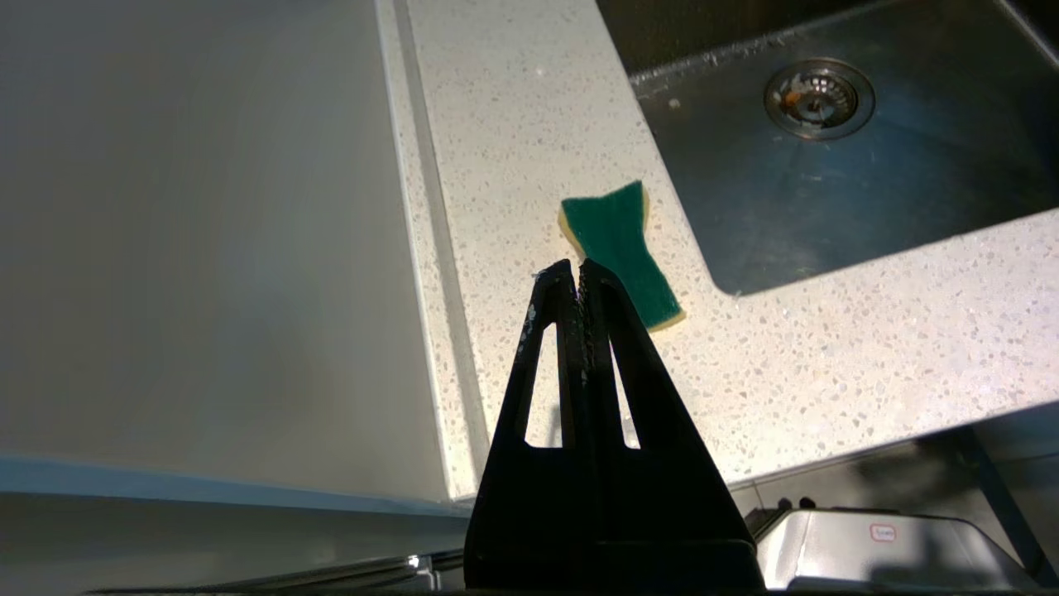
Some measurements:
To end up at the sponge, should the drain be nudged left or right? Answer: Left
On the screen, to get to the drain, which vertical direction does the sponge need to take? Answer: Up
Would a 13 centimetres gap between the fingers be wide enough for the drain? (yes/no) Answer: Yes
